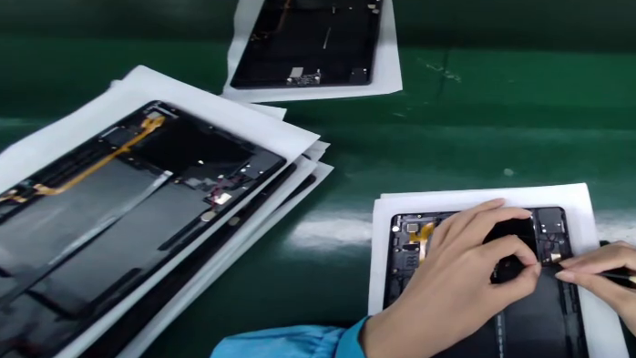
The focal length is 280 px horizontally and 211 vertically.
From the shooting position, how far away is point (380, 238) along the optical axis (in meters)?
0.28

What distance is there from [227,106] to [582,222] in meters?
0.35

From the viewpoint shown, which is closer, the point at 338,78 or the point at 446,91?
the point at 446,91

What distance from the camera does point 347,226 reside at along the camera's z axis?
311mm

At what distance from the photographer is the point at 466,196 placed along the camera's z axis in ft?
0.80

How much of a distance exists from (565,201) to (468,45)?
0.30m

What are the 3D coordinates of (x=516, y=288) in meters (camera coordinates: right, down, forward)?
(0.125, 0.113, 0.185)

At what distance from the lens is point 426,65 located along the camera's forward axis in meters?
0.34

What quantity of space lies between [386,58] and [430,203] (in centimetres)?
26.2

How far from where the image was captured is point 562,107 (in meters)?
0.24

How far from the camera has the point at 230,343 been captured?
0.27 m

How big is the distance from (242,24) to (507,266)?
523mm

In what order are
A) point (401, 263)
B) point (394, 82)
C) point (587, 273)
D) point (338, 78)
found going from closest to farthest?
point (587, 273) → point (401, 263) → point (394, 82) → point (338, 78)

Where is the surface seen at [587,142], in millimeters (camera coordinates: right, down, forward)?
(237, -44, 206)

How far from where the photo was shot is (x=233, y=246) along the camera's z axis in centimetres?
34.4

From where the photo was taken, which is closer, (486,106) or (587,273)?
(587,273)

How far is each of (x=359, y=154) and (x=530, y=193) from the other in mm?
195

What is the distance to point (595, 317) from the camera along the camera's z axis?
0.17 metres

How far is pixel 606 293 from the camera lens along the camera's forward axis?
146 mm

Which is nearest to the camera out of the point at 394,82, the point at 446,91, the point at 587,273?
the point at 587,273

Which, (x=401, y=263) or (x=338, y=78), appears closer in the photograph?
(x=401, y=263)

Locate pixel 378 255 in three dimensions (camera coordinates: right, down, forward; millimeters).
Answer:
(43, 88, 274)

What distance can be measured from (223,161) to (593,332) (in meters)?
0.36
